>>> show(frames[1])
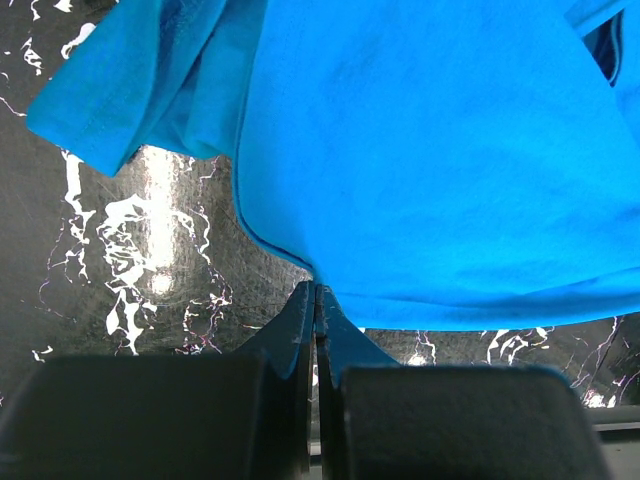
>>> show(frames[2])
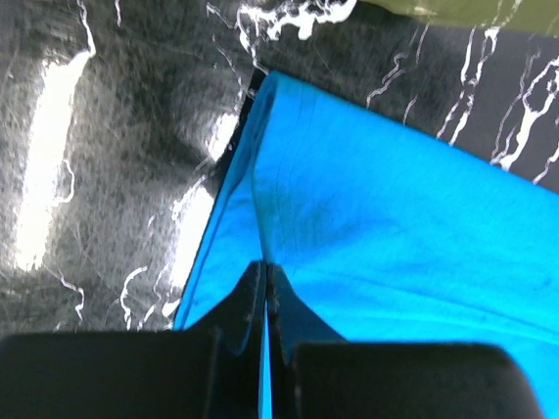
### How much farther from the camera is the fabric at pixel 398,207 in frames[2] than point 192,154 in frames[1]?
43 mm

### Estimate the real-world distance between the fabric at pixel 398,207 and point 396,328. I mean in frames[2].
93 mm

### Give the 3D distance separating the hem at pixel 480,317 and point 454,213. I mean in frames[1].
79 mm

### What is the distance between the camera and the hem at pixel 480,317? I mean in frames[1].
252 mm

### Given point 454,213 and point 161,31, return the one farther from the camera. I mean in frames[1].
Point 454,213

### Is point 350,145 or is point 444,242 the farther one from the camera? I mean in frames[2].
Point 444,242

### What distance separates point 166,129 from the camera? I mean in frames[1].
179 mm

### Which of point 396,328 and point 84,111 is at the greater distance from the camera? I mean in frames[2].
Point 396,328

